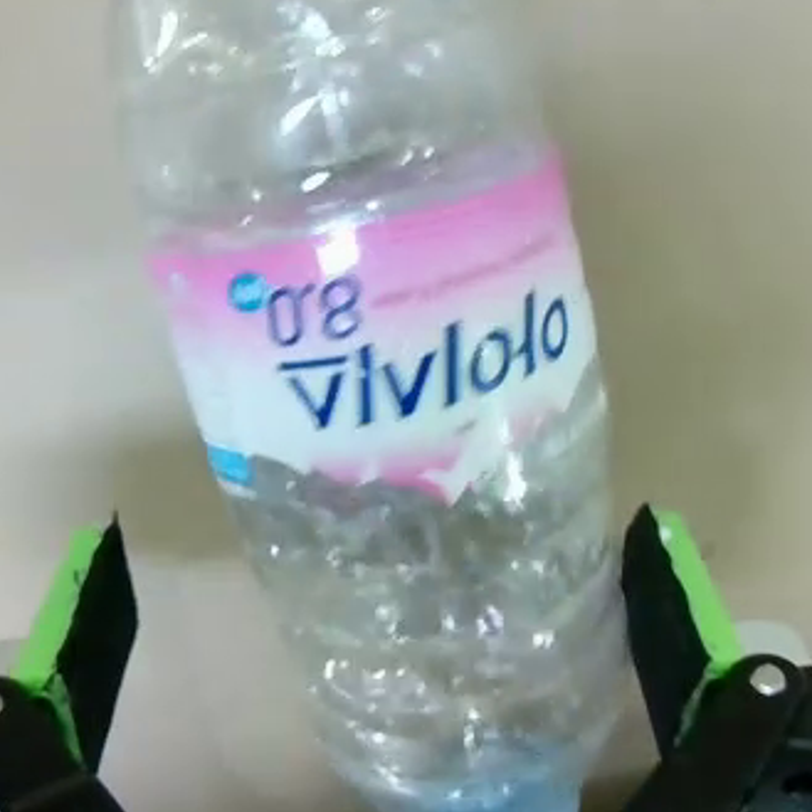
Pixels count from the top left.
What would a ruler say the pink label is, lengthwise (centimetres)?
5.2
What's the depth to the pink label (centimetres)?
10.3
